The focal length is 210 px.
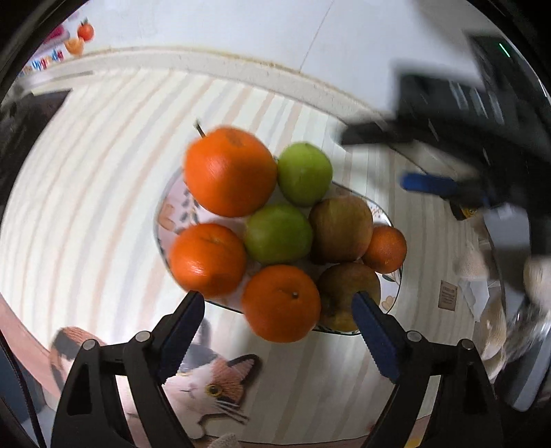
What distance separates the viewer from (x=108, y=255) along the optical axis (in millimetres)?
176

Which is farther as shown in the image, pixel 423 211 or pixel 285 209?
pixel 423 211

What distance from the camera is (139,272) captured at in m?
0.18

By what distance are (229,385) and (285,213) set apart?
0.19 metres

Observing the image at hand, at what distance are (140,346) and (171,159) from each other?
0.714ft

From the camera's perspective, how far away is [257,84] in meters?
0.27

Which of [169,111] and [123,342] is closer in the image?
[123,342]

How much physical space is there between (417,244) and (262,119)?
301 mm

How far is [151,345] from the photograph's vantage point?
0.212ft

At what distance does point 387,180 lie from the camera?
0.968 ft

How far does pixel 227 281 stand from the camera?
155 millimetres

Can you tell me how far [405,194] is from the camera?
0.986 ft

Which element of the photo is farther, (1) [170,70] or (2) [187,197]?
(1) [170,70]

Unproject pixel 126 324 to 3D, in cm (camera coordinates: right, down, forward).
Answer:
(-15.7, 9.4, 16.5)

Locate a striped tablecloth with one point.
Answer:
(86, 193)

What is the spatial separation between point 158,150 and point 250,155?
0.15 meters

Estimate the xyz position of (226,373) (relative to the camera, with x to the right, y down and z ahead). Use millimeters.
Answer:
(-53, 144, 180)

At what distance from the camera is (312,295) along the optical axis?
0.505 feet

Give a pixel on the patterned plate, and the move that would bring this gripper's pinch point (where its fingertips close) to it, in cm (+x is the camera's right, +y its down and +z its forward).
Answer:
[165,215], offset (-10.4, -5.2, 4.8)
